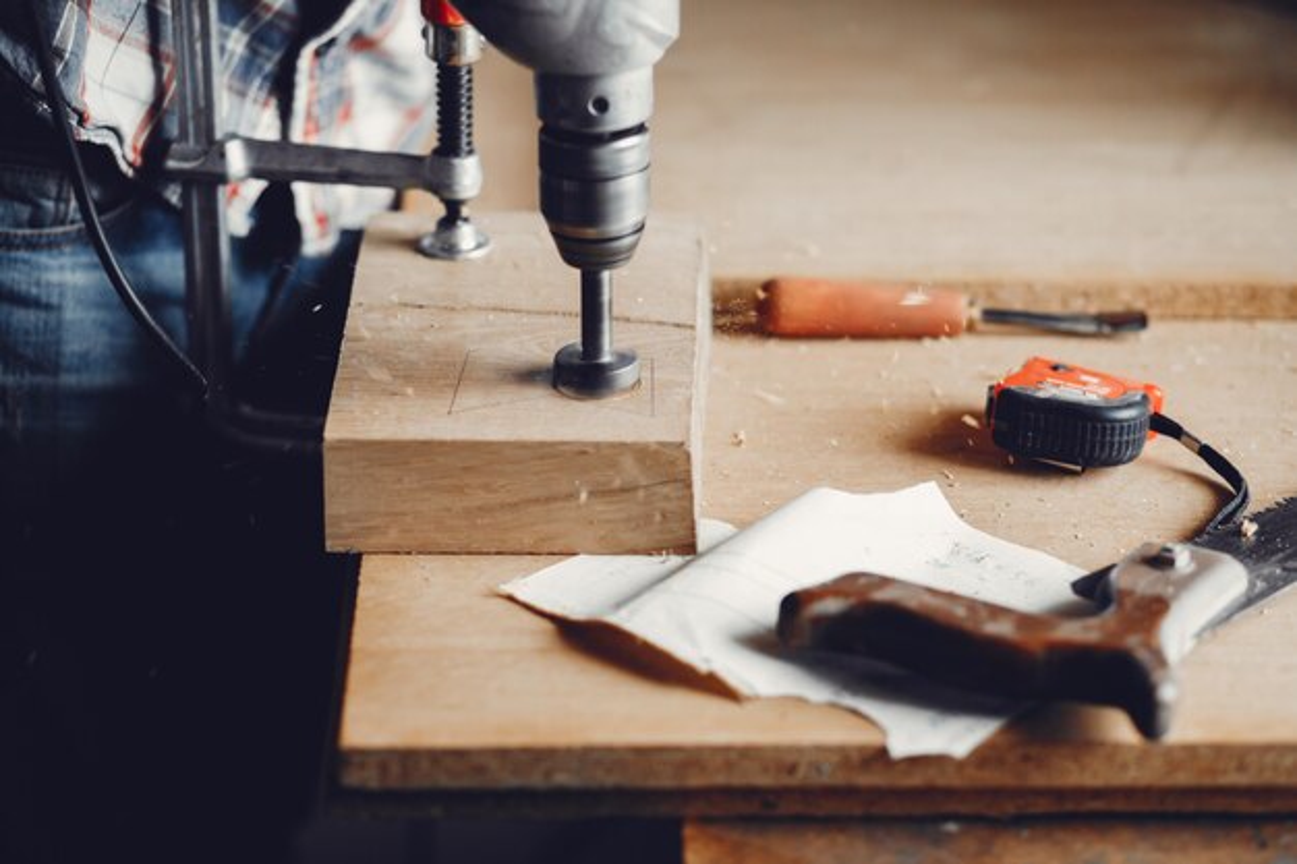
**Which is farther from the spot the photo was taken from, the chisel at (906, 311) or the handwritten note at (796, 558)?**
chisel

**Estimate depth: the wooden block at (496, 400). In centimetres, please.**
106.0

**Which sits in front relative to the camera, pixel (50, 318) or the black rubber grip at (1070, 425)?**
black rubber grip at (1070, 425)

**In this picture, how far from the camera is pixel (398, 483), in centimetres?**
103.8

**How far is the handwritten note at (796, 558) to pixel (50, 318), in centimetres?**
45.9

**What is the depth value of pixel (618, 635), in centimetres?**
97.3

